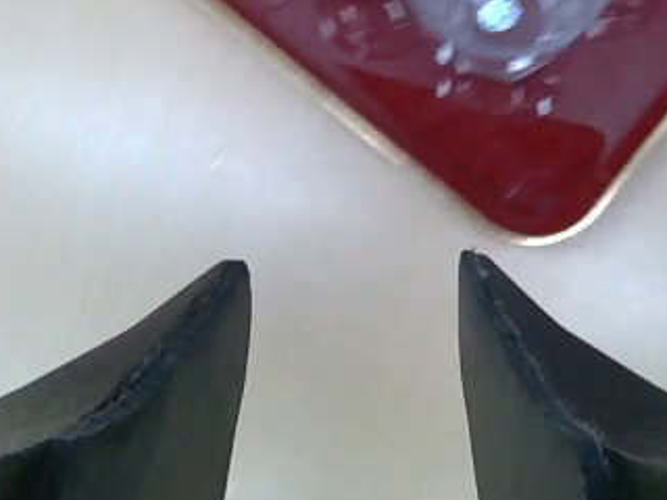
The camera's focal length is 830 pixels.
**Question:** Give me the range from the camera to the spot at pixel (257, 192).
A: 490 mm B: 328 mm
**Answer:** B

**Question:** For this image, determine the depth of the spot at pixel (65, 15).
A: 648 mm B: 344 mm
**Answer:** B

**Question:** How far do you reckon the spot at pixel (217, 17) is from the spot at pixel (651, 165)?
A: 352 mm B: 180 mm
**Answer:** B

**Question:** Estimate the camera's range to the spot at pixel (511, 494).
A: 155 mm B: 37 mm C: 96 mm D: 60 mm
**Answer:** C

